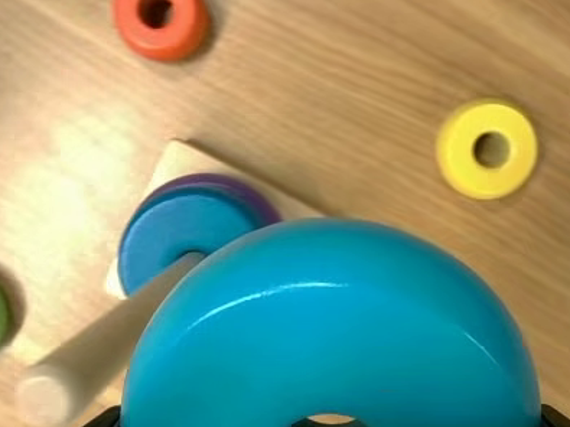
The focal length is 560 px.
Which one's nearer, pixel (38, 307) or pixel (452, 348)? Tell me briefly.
The closer one is pixel (452, 348).
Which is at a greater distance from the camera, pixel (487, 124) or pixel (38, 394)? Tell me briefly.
Pixel (487, 124) sits farther back.
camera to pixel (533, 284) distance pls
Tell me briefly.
Around 28.5 centimetres.
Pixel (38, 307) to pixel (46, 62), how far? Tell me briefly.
~12.9 centimetres
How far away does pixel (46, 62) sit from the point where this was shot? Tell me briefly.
I'd say 29.5 centimetres.
